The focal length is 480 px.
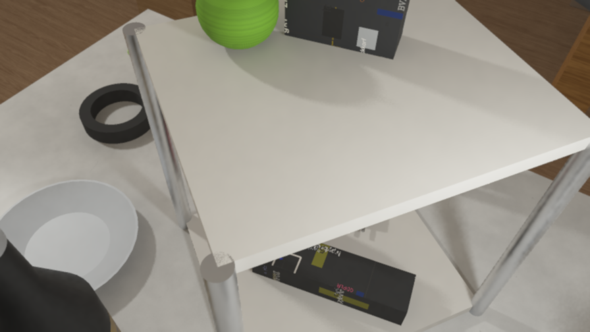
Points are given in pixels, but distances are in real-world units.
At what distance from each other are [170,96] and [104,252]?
0.320 metres

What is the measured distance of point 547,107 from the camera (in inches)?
13.86

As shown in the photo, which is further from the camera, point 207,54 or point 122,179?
point 122,179

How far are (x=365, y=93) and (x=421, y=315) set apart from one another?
0.298 metres

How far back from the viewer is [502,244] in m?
0.616

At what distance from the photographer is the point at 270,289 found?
1.816ft

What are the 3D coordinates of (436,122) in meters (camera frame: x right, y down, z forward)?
(0.099, -0.031, 0.339)

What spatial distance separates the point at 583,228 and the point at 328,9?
1.590ft

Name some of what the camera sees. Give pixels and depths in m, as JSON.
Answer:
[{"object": "plate", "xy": [74, 228], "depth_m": 0.611}, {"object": "box", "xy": [345, 280], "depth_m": 0.524}]

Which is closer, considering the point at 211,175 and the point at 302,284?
the point at 211,175

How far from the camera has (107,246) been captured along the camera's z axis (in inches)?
23.48

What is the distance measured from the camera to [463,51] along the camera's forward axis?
15.46 inches

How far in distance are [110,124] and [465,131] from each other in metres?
0.568

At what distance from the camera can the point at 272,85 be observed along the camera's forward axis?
36.0cm

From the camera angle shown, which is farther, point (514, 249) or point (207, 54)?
point (514, 249)

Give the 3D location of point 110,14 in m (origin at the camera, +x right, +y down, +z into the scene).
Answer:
(-0.888, -0.729, 2.335)

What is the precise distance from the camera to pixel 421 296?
0.553m

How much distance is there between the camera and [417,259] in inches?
22.95
